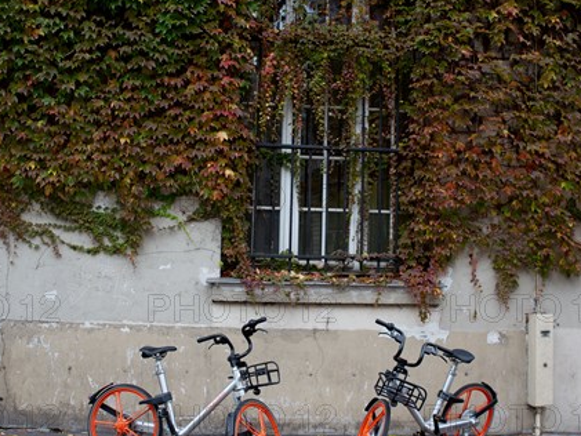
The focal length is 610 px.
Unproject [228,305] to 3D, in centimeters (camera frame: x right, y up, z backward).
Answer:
(-58, -82, -571)

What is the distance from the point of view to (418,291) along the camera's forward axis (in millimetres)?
5779

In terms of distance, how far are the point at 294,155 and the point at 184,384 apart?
2.45m

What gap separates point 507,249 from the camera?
19.6 ft

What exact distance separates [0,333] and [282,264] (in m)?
2.70

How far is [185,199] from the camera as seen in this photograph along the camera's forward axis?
18.9ft

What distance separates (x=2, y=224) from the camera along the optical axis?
563 cm

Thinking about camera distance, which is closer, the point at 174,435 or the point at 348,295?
the point at 174,435

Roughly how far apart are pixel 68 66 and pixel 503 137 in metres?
4.14

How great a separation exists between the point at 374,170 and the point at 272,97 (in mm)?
1263

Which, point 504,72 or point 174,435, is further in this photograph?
point 504,72

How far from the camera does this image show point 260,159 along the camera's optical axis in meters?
6.05

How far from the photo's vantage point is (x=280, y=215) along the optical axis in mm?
6162

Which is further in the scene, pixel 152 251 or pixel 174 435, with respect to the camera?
pixel 152 251

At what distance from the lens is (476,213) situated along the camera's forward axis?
601 cm

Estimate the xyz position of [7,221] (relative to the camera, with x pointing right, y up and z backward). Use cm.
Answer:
(-261, -3, -562)

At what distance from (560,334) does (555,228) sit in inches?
41.2

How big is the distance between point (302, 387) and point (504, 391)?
1.96 meters

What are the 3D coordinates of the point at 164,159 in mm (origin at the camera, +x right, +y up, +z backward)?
(-1153, 537, -5617)

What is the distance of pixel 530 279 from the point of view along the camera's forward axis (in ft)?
19.8

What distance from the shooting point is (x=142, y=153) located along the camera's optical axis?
5581mm
